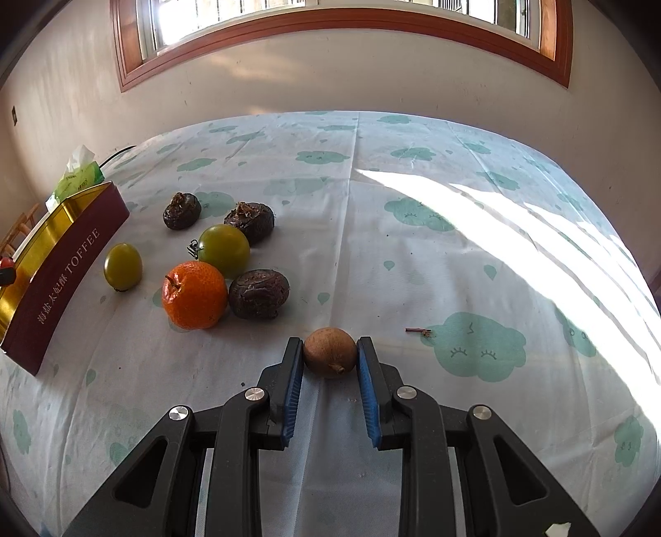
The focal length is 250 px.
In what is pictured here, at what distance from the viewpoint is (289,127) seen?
15.02 inches

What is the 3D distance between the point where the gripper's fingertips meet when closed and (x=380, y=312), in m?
0.037

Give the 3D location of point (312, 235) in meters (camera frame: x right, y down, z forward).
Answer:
(-0.012, -0.034, 0.189)

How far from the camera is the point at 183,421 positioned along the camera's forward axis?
62 millimetres

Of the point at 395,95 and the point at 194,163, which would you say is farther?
the point at 395,95

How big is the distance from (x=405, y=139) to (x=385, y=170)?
126mm

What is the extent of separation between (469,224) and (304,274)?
0.484ft

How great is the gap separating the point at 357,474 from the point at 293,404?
47 millimetres

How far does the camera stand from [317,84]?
0.548 m

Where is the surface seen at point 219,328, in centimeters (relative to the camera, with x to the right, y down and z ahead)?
(-6.4, 2.8, 14.0)

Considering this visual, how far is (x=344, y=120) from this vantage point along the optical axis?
396mm

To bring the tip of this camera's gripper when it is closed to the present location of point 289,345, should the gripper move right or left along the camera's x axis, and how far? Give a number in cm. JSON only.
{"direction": "left", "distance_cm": 1.9}

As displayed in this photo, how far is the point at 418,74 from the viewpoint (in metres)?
0.470

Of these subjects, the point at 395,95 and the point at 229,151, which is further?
the point at 395,95

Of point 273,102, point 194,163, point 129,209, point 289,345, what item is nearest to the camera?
point 289,345

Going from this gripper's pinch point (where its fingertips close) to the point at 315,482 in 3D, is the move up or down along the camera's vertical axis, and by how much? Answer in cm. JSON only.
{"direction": "down", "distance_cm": 5.2}

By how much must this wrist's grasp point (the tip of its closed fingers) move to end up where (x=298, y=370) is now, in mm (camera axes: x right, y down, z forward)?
(-14, 1, -29)

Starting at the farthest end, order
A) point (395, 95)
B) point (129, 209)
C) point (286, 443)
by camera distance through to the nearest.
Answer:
point (395, 95), point (129, 209), point (286, 443)

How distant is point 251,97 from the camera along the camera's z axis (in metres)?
0.595

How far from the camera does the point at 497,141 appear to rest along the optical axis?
371 millimetres

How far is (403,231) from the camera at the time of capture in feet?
0.618

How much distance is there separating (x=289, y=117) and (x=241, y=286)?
0.449m

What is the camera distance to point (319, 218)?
201 mm

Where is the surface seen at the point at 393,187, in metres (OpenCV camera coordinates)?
(0.064, -0.091, 0.231)

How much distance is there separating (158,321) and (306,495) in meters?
0.138

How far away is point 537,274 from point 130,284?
12.81 inches

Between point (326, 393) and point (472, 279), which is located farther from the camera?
point (472, 279)
